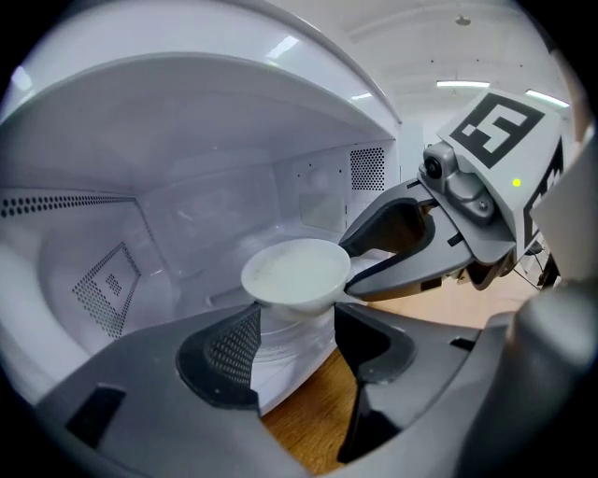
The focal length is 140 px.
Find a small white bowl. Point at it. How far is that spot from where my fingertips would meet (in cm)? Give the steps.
Where the fingertips would meet: at (308, 302), depth: about 11.0 cm
Small white bowl: at (294, 272), depth: about 11.1 cm
Forward = object depth - fingertip depth = 11.1 - 11.0 = 0.1 cm
Right of the fingertips: about -1.1 cm
Down from the fingertips: about -2.6 cm
Total distance = sqrt(forward^2 + right^2 + down^2) = sqrt(0.1^2 + (-1.1)^2 + (-2.6)^2) = 2.8 cm
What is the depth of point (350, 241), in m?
0.14
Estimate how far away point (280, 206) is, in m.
0.35
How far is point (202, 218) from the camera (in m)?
0.24
